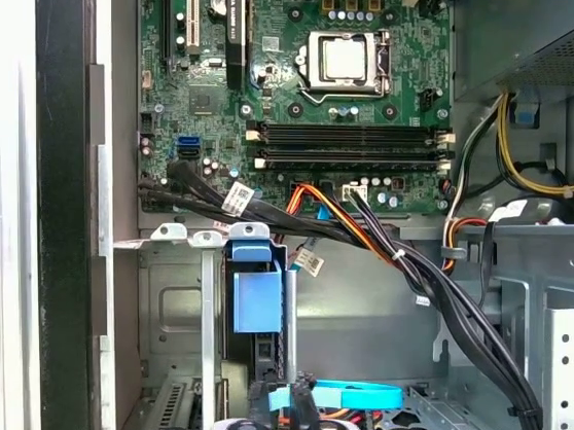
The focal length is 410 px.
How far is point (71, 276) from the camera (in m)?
0.155
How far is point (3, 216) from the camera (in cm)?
32.2
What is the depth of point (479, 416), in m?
0.291
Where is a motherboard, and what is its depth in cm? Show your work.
Pixel: (281, 88)
Opposite edges: (141, 101), (450, 101)
Apparent size = 450 - 141 = 309 px
True size ~ 24.5 cm
Distance from the camera = focal length * true size / apparent size = 410 * 24.5 / 309 = 32.5 cm
